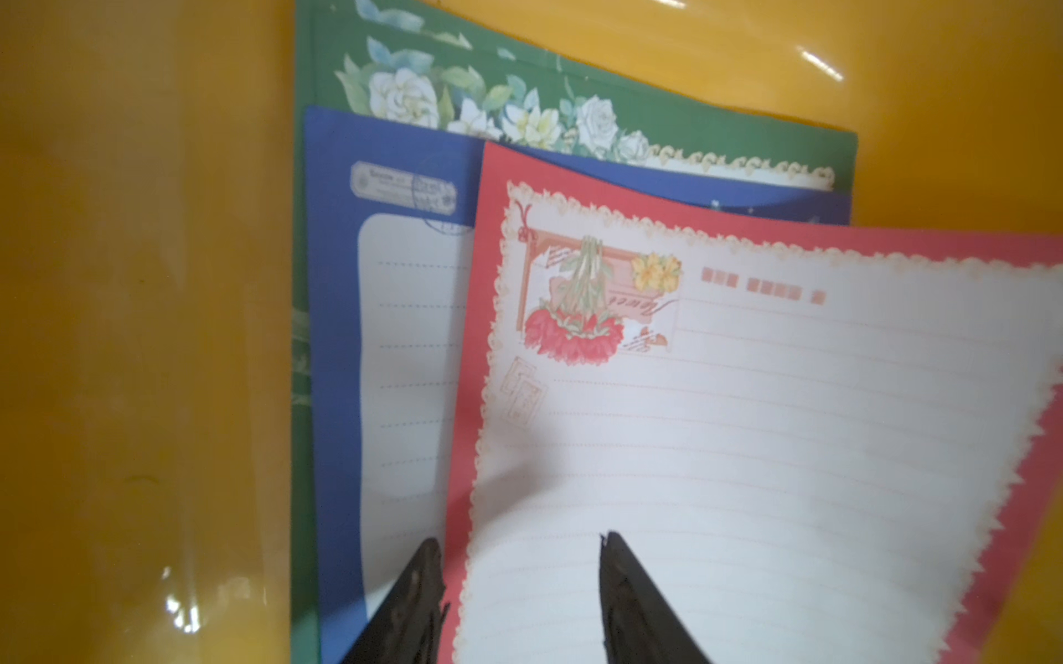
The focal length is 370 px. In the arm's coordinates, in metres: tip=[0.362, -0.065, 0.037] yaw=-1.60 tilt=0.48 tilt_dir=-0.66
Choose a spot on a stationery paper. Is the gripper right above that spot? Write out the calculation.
Stationery paper: pixel (777, 397)
Spot straight below the gripper: (514, 533)
Gap right in the image ≈ 0.078 m
Gap up in the image ≈ 0.032 m
Image right, in the arm's axes = (cos(yaw), sin(yaw)) = (cos(-1.60), sin(-1.60)) = (-0.029, -1.000)
Image up, in the arm's axes = (-sin(yaw), cos(yaw)) = (1.000, -0.029)
Move = gap right × image right + gap up × image up = 0.078 × (-0.029, -1.000) + 0.032 × (1.000, -0.029) = (0.030, -0.079) m
Goal = tip + move = (0.362, -0.065) + (0.030, -0.079) = (0.392, -0.144) m
Length of the move = √(0.030² + (-0.079)²) = 0.085 m
Lined up (within 0.02 m)? 0.085 ≥ 0.02, so no
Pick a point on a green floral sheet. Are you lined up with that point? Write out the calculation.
Green floral sheet: pixel (404, 63)
Spot straight below the gripper: (514, 533)
Gap right in the image ≈ -0.026 m
Gap up in the image ≈ 0.109 m
Image right, in the arm's axes = (cos(yaw), sin(yaw)) = (cos(-1.60), sin(-1.60)) = (-0.029, -1.000)
Image up, in the arm's axes = (-sin(yaw), cos(yaw)) = (1.000, -0.029)
Move = gap right × image right + gap up × image up = -0.026 × (-0.029, -1.000) + 0.109 × (1.000, -0.029) = (0.110, 0.023) m
Goal = tip + move = (0.362, -0.065) + (0.110, 0.023) = (0.472, -0.042) m
Length of the move = √(0.110² + 0.023²) = 0.112 m
Lined up (within 0.02 m)? 0.112 ≥ 0.02, so no
